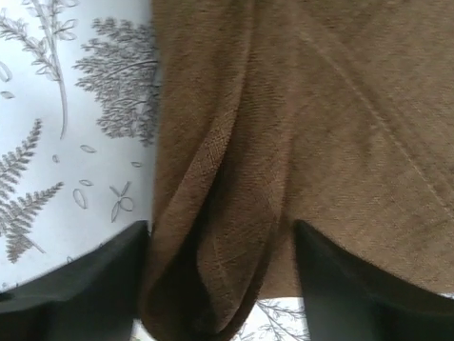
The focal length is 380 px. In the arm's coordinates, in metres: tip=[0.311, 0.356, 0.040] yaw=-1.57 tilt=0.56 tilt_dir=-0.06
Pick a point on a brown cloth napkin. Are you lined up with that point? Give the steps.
Brown cloth napkin: at (349, 100)
Spot straight below the gripper: (220, 229)
Error right in the image ≈ 0.054 m
Error up in the image ≈ 0.048 m
Image right, in the arm's axes = (cos(yaw), sin(yaw)) = (cos(-1.57), sin(-1.57)) = (0.001, -1.000)
Image up, in the arm's axes = (-sin(yaw), cos(yaw)) = (1.000, 0.001)
Move = error right · image right + error up · image up = 0.054 · (0.001, -1.000) + 0.048 · (1.000, 0.001) = (0.048, -0.054) m
Target = tip + move = (0.311, 0.356) + (0.048, -0.054) = (0.359, 0.302) m
Distance to move = √(0.048² + (-0.054)²) = 0.072 m
Lined up (within 0.02 m)? 0.072 ≥ 0.02, so no
